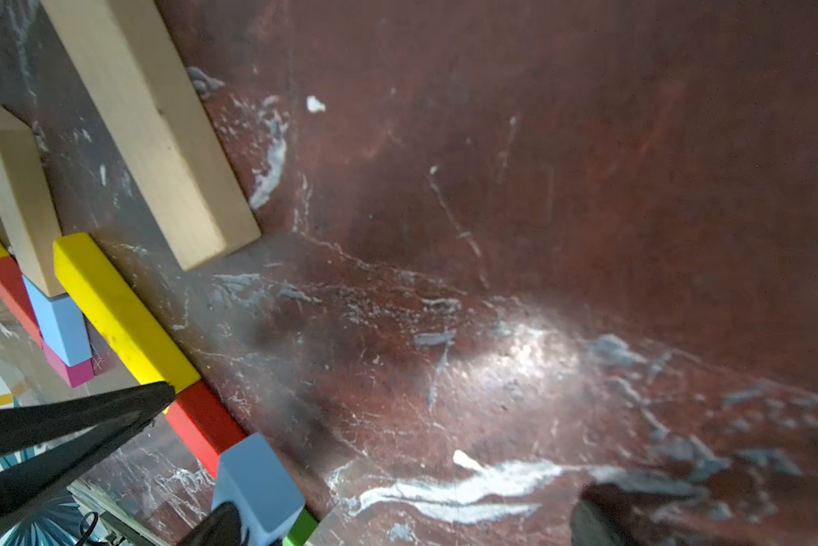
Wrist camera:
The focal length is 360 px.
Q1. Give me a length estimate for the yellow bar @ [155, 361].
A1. 9.0 centimeters.

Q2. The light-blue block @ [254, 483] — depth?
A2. 11.4 centimeters.

